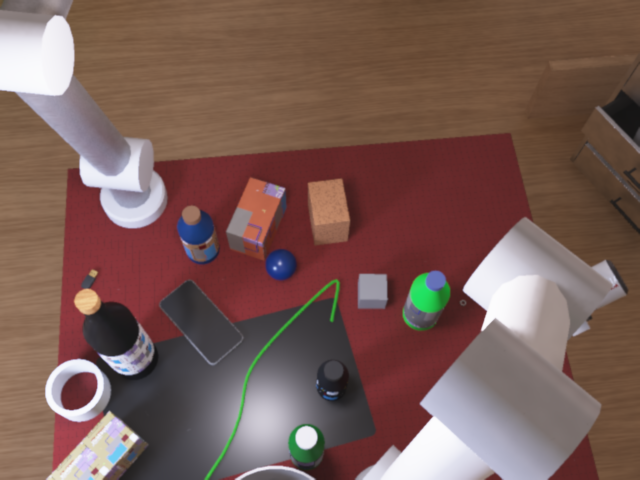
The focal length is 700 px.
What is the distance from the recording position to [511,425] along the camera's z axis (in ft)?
1.794

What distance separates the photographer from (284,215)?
133.0 cm

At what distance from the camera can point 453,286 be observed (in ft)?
4.184

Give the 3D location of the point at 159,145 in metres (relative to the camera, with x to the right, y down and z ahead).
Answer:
(-0.525, -0.309, 2.290)

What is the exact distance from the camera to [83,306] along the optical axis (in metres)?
0.933

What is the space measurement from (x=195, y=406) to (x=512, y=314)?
27.40 inches

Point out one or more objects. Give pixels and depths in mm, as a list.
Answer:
- bottle (198,235): 1187 mm

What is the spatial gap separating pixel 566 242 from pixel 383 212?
3.450 feet

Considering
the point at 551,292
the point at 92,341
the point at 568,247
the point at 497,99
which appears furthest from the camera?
the point at 497,99

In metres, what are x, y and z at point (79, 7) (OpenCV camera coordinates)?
(-0.867, -0.838, 2.525)

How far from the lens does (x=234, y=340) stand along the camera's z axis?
1.218 meters

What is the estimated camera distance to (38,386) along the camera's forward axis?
77.09 inches

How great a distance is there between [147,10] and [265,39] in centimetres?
44.7

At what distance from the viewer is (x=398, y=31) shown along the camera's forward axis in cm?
250.2

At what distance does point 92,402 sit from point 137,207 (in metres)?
0.362

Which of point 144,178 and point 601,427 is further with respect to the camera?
point 601,427

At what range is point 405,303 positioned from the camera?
122.5 cm

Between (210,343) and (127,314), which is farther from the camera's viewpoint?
(210,343)
